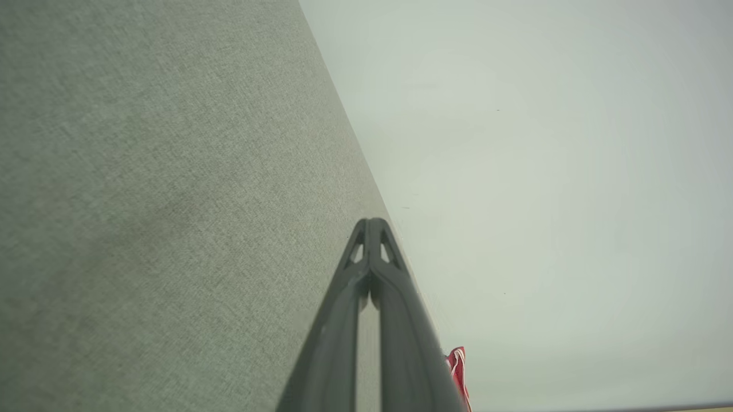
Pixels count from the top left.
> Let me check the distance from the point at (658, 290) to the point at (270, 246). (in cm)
99.6 centimeters
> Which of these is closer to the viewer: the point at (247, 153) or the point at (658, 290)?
the point at (247, 153)
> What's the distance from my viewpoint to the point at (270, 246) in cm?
17.7 centimeters
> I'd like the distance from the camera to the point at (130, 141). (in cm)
11.5 centimeters
